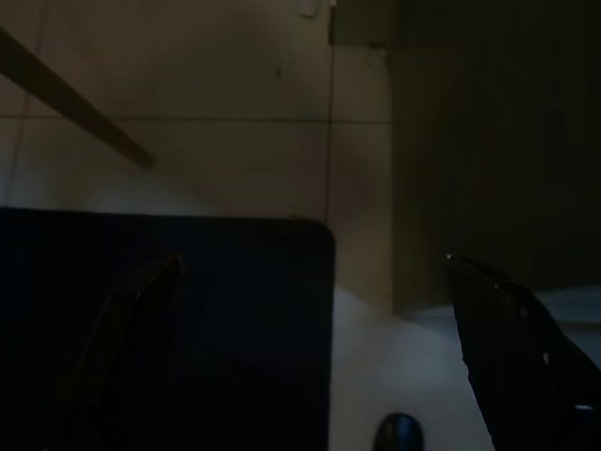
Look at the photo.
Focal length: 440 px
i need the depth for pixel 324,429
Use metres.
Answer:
0.659 m
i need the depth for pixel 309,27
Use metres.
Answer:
0.848 m
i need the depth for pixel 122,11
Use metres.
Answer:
0.870 m
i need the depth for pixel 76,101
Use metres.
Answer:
0.581 m
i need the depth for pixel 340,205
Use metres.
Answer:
0.751 m
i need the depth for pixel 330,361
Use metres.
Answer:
0.681 m
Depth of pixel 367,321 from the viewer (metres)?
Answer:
0.694 m
